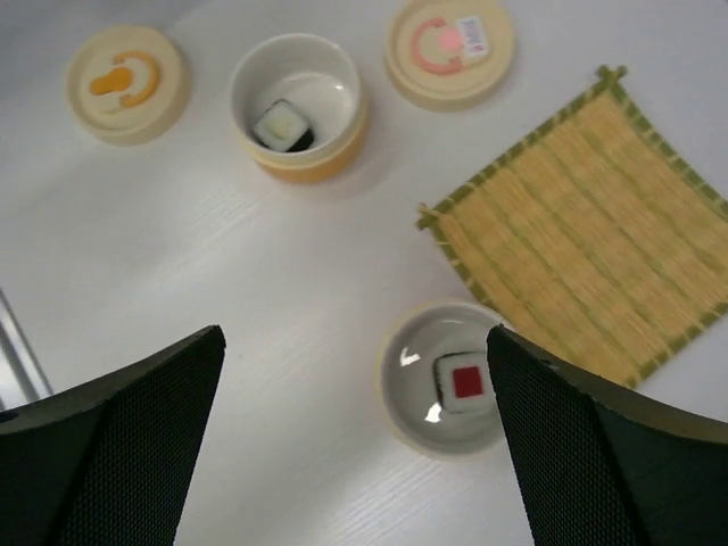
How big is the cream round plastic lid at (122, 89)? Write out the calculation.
True size ≈ 11.3 cm
Edge pixels: (85, 127), (170, 42)
Apparent size = √((170 - 85)² + (127 - 42)²) = 120 px
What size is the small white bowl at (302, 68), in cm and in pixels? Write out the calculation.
True size ≈ 12.1 cm
Edge pixels: (276, 37), (323, 178)
Apparent size = √((323 - 276)² + (178 - 37)²) = 149 px
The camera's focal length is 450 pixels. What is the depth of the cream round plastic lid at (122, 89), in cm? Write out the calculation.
Distance = focal length × true size / apparent size = 450 × 11.3 / 120 = 42.4 cm
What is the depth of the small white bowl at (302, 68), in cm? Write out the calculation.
Distance = focal length × true size / apparent size = 450 × 12.1 / 149 = 36.5 cm
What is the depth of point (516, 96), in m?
0.402
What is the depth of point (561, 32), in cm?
41.0
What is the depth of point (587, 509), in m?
0.087
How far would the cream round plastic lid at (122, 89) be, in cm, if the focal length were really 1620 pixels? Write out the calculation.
Distance = focal length × true size / apparent size = 1620 × 11.3 / 120 = 152.6 cm
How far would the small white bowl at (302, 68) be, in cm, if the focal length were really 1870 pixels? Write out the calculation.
Distance = focal length × true size / apparent size = 1870 × 12.1 / 149 = 151.9 cm
